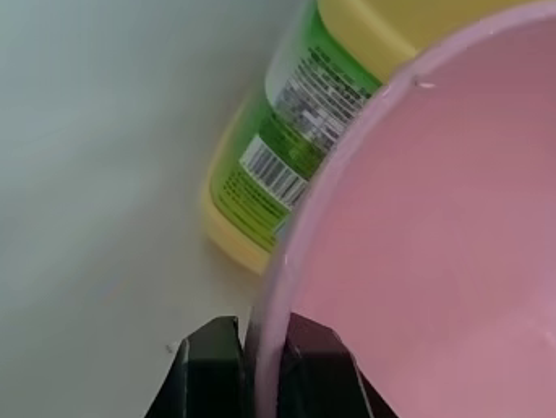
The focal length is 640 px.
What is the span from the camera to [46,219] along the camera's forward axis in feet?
0.85

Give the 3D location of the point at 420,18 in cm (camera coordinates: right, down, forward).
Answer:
(3.1, -4.1, 14.7)

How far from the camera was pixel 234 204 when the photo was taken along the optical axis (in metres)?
0.24

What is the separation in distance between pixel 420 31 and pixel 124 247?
0.522ft

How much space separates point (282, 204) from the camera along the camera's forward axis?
0.23 metres

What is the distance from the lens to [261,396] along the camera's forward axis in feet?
0.25

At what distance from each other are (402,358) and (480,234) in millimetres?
30

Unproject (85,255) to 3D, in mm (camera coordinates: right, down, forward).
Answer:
(-79, 19, 257)

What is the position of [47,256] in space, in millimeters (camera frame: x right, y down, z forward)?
(-93, 19, 252)

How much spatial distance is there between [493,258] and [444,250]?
0.043 ft

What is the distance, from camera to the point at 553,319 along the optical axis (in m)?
0.15

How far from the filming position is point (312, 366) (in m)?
0.07

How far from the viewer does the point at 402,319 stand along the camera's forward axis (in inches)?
5.19

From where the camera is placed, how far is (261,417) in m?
0.07

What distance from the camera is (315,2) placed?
0.17 m
